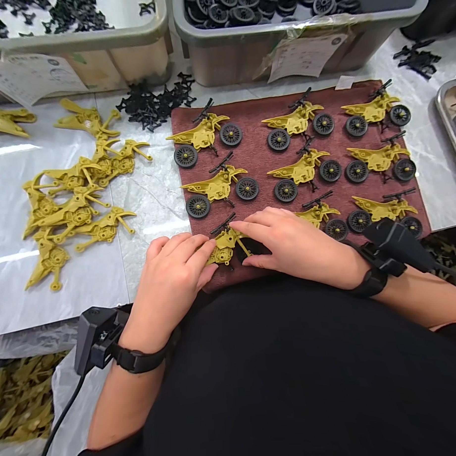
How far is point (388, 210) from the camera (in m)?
0.314
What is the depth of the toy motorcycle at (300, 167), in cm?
32.5
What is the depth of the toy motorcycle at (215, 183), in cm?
31.7
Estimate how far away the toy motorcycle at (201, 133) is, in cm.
32.5
